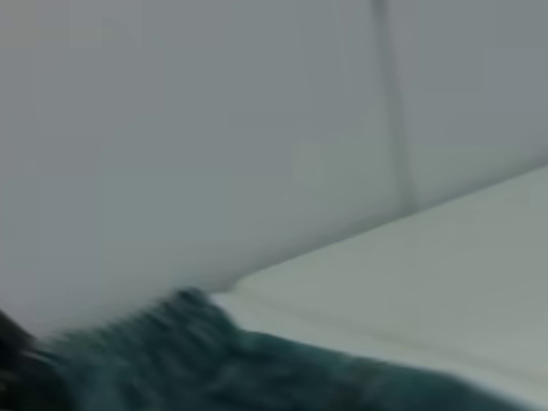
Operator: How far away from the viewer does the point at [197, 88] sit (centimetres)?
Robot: around 92.8 centimetres
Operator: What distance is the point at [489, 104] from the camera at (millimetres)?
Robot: around 1077 millimetres
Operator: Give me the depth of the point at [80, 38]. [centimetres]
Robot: around 87.6 centimetres
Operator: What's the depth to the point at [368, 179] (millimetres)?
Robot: around 1025 millimetres
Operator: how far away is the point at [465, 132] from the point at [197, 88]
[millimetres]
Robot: around 269 millimetres
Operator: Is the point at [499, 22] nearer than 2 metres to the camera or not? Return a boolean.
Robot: true
